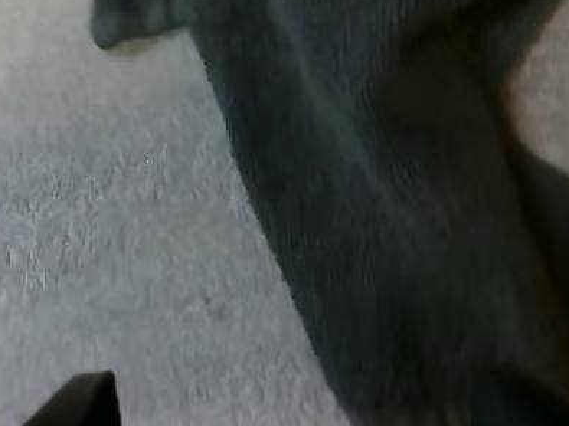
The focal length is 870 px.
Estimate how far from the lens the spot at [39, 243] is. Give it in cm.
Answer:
Roughly 33.7 centimetres from the viewpoint.
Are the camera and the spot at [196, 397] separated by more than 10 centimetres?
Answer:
yes
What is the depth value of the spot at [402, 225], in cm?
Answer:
Estimated at 26.9 centimetres.
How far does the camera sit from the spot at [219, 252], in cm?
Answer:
About 31.1 centimetres.
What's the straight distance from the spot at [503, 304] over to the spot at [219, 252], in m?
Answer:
My estimate is 0.103 metres.
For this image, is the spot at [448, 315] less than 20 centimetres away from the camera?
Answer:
no
